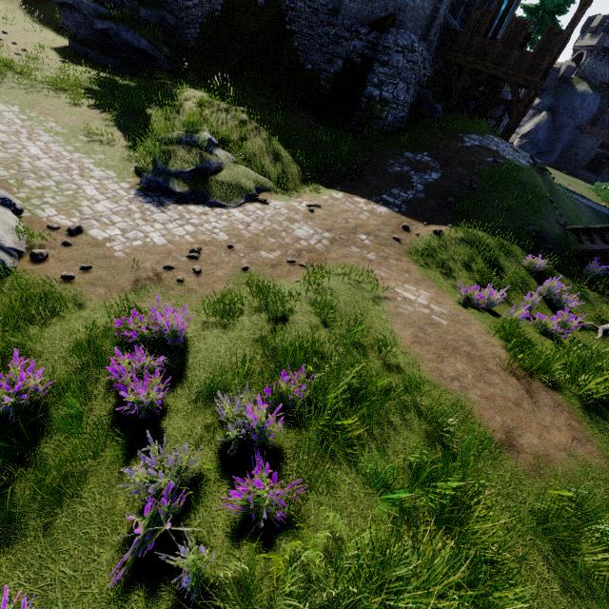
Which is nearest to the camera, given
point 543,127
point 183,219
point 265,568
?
point 265,568

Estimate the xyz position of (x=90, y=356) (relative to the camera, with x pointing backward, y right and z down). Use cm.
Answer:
(-446, -313, 76)

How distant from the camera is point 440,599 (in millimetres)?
2637

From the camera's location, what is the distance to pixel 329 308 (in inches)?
226

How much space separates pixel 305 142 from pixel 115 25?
15402 mm

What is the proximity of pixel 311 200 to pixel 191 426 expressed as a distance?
9372 mm

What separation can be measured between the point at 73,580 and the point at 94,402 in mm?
1888

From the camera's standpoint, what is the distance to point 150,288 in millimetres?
6168

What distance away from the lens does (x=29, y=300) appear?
478cm

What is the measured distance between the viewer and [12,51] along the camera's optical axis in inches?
628

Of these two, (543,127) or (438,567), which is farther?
(543,127)

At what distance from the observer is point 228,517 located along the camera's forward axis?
9.95 ft

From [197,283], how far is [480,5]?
31832 millimetres

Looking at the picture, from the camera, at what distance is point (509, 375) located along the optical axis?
5602mm

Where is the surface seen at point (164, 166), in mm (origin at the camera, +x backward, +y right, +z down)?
(-9141, -4213, -4156)

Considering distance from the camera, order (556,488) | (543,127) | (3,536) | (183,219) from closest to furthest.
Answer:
(3,536) → (556,488) → (183,219) → (543,127)

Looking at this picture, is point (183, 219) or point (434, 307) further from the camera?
point (183, 219)

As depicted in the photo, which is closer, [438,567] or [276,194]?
[438,567]

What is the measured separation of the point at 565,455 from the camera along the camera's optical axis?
4574 mm

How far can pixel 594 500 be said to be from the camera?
416 cm

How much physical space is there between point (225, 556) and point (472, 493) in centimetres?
258

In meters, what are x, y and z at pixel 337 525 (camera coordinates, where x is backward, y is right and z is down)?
(-3.04, 0.33, 2.21)

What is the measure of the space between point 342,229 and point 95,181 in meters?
7.38
